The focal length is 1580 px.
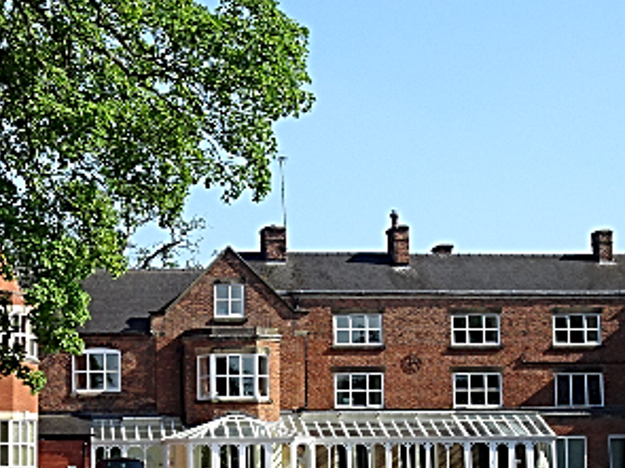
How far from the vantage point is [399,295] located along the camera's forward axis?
2354 inches

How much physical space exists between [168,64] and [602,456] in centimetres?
3704

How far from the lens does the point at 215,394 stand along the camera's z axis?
56444mm

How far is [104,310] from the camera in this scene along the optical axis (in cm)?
5863

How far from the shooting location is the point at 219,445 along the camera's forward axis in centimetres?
5470

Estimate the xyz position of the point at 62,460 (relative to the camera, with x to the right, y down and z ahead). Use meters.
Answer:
(-8.73, 7.91, 54.54)

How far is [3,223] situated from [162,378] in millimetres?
33837

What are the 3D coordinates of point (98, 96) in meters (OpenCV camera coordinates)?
(-3.32, -2.14, 24.36)

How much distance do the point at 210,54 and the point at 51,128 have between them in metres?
3.01

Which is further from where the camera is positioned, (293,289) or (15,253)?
(293,289)

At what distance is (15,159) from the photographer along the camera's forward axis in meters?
24.9

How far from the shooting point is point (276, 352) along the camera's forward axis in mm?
57326

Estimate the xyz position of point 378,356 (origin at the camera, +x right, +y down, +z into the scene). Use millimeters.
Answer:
(2474, 4641, 59555)

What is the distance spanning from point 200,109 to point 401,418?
34303 mm

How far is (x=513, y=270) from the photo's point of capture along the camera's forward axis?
203ft

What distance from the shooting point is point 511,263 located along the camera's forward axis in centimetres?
6237

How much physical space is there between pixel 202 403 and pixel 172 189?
3197 centimetres

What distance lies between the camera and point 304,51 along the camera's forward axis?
1037 inches

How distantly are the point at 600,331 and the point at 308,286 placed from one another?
37.0 feet

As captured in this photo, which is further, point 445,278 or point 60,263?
point 445,278
